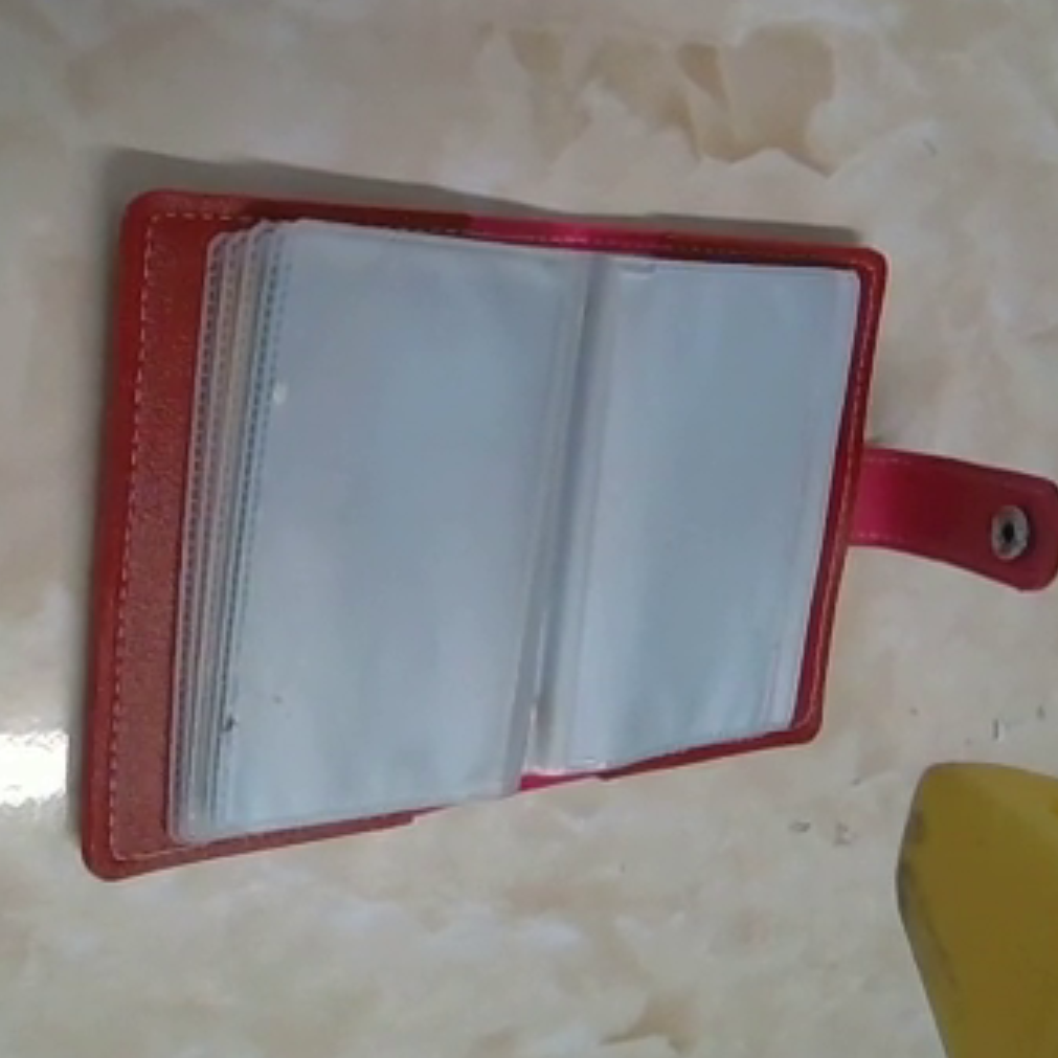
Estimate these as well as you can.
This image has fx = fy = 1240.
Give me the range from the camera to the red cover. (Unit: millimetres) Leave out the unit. 236
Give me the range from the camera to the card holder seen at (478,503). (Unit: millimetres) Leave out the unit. 208
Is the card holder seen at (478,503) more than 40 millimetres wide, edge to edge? Yes.
